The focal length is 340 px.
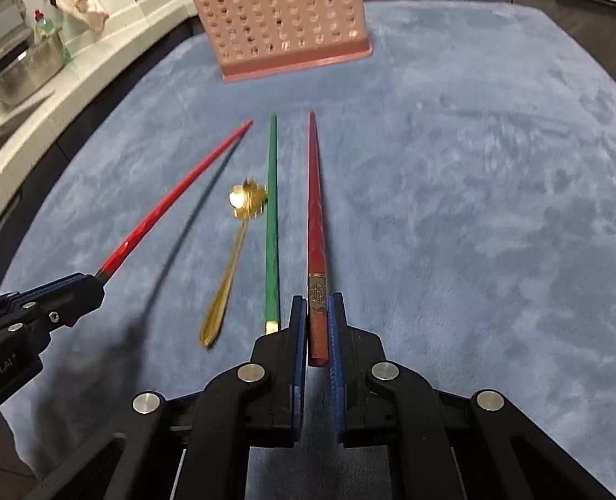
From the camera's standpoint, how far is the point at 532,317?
14.6 centimetres

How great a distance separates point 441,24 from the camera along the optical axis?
358 mm

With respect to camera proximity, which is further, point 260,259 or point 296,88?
point 296,88

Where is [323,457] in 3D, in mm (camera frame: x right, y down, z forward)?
(6, 97, 137)

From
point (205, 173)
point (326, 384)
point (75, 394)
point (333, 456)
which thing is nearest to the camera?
point (333, 456)

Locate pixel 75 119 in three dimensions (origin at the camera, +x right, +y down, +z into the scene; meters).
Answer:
(-0.393, -0.208, 0.437)

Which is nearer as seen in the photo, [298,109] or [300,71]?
[298,109]

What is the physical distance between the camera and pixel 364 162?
237 millimetres

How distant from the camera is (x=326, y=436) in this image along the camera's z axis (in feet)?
0.47

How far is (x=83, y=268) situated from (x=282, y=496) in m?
0.24

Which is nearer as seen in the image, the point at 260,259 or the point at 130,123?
the point at 260,259

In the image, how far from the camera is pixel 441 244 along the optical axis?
0.605 feet

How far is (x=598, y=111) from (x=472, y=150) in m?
0.16

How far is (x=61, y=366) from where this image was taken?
198mm

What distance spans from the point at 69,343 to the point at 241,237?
0.16 meters

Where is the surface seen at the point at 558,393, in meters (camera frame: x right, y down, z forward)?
(0.119, 0.073, 0.120)

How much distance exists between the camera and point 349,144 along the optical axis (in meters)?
0.25

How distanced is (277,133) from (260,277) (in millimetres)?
142

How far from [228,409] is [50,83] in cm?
90.9

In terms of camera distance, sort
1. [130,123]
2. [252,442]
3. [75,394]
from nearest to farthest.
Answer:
[252,442] → [75,394] → [130,123]

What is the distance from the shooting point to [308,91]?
0.31m

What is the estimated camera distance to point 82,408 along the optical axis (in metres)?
0.17

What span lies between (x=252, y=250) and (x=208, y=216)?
0.05 meters
